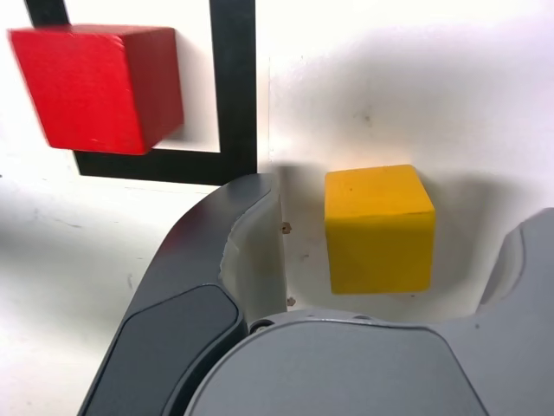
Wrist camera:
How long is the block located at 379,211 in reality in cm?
5.4 cm

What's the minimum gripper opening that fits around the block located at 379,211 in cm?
3.8 cm

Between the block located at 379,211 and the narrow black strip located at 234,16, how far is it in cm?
9.4 cm

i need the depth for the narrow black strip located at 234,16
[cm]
13.2 cm

